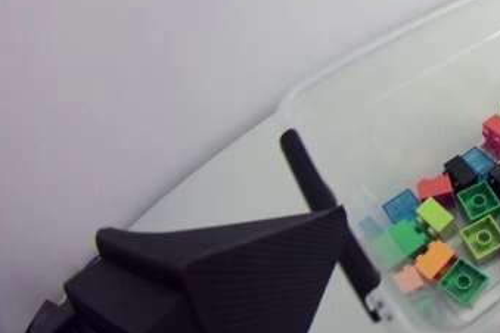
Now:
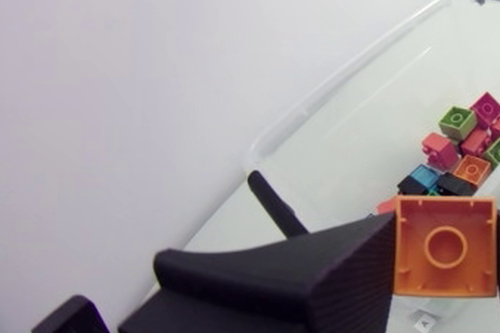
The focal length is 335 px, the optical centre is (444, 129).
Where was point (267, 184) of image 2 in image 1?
[302, 152]
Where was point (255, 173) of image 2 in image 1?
[291, 131]
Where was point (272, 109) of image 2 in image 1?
[315, 45]
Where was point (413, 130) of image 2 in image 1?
[473, 104]
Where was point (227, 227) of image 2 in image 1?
[241, 163]
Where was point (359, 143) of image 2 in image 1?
[414, 112]
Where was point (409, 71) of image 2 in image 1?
[488, 42]
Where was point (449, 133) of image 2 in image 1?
out of view
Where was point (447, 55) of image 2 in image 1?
out of view
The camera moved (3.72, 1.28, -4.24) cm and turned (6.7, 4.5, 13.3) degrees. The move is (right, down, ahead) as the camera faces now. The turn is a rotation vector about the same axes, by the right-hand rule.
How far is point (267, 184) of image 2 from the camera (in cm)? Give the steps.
Match in image 1: (302, 152)
Lens distortion: too large to triangulate
Depth by eye ≈ 19.9 cm
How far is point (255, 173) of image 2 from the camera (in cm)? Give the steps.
Match in image 1: (291, 131)
Lens distortion: too large to triangulate
Depth by eye ≈ 20.7 cm
